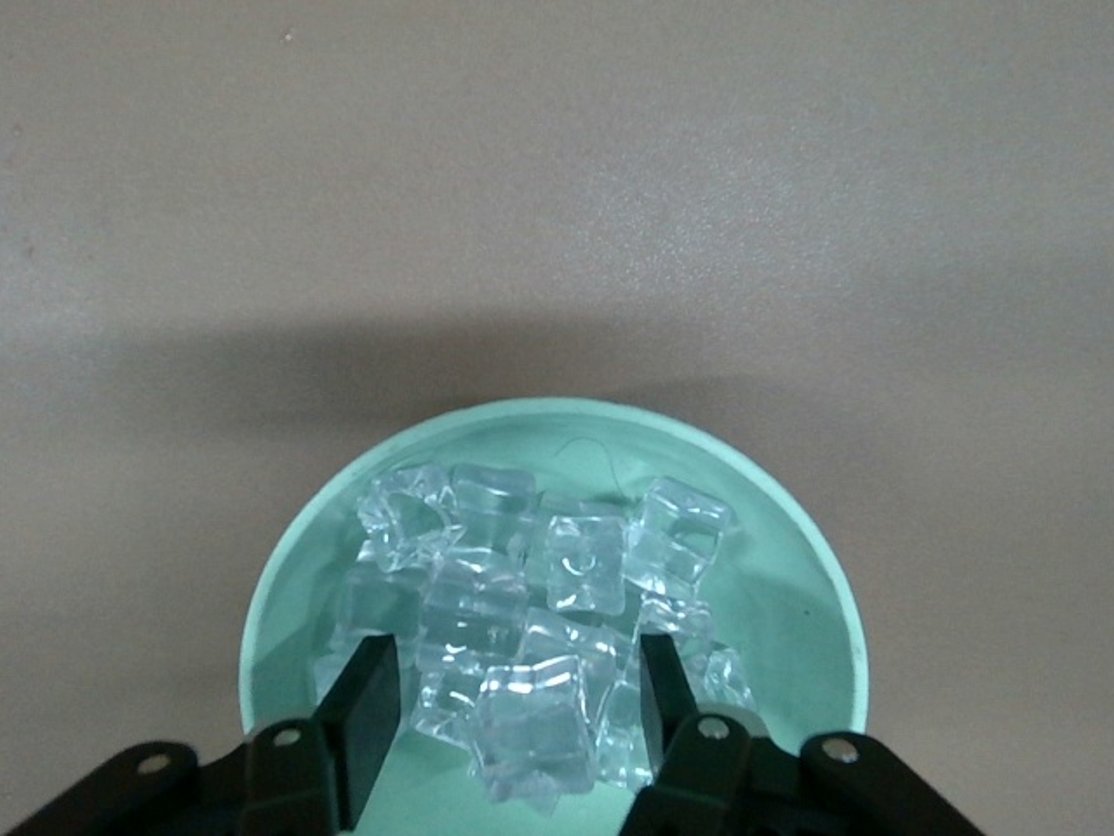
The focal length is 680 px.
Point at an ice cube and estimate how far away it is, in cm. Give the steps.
Position in the image: (679, 526)
Endpoints: (647, 590), (697, 490)
Size in pixels = √((697 - 647)² + (590 - 490)²) = 112 px
Physical size ≈ 2.9 cm
Depth = focal length · physical size / size in pixels = 680 · 2.9 / 112 = 17.6 cm
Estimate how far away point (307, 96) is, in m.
0.173
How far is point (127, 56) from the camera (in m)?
0.172
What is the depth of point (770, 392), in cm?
18.7
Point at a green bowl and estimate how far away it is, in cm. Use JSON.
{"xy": [775, 587], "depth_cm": 16.5}
